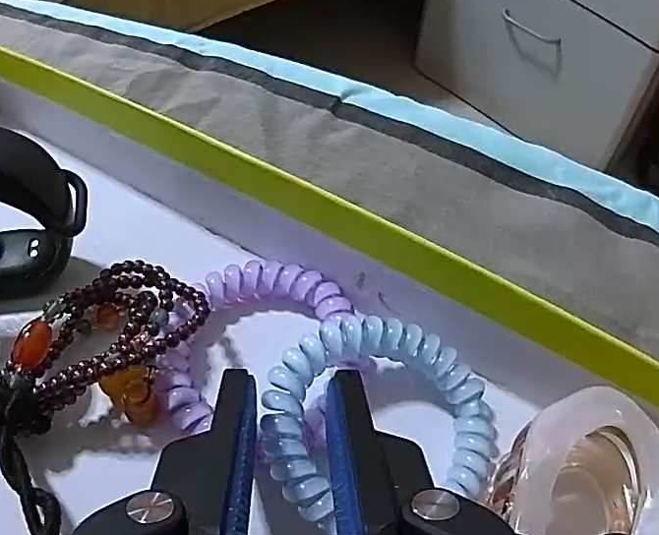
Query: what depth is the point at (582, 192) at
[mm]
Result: About 189 mm
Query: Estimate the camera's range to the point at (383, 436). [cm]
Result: About 10.0 cm
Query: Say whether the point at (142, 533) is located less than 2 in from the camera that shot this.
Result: No
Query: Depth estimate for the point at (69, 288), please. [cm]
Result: About 15.2 cm
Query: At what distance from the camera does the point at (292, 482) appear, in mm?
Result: About 123 mm
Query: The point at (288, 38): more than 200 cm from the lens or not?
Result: No
